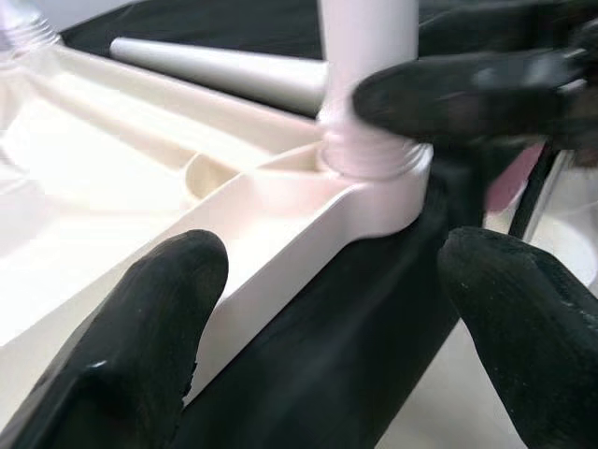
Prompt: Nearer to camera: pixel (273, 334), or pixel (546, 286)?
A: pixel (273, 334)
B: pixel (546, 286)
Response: B

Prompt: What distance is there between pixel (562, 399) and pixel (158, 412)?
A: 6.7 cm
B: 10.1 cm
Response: A

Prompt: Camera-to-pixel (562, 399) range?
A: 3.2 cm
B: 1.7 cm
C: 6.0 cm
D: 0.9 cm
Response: C

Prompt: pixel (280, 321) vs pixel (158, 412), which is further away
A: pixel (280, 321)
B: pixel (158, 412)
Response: A

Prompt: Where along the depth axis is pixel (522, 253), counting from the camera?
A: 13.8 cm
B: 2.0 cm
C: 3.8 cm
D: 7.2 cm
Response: D

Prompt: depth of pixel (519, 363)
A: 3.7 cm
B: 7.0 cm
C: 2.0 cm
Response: B

